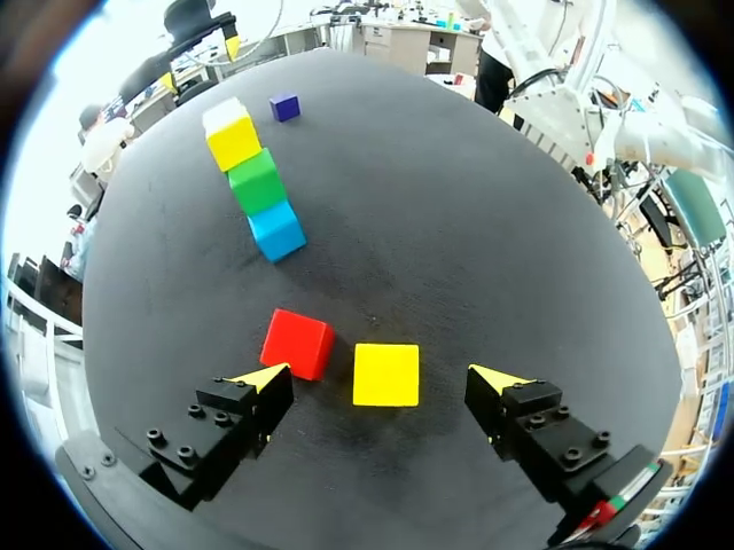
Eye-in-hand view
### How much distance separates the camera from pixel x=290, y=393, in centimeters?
About 10.6 centimeters.

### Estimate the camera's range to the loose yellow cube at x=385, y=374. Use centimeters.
About 11.1 centimeters.

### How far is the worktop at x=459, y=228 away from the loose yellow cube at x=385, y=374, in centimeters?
About 12.7 centimeters.

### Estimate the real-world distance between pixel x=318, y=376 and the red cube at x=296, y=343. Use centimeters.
About 2.3 centimeters.

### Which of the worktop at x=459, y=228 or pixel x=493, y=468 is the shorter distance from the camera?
Pixel x=493, y=468.

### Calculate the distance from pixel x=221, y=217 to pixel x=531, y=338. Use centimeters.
About 27.7 centimeters.

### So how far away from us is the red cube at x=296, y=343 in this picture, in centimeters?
About 11.6 centimeters.

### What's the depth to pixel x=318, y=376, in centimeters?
About 12.2 centimeters.

